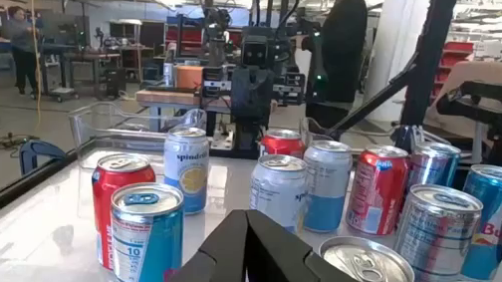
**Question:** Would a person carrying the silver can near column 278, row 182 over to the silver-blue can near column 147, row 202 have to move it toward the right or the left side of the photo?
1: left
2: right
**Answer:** 1

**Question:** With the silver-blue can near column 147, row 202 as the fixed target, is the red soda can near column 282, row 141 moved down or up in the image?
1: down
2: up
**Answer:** 1

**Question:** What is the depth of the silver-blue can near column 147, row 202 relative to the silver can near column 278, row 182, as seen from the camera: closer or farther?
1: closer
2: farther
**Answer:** 1

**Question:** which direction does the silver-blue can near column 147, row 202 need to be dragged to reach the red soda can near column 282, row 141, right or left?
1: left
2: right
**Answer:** 2

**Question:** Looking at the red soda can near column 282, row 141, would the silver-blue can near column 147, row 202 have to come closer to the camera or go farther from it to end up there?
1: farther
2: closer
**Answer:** 1

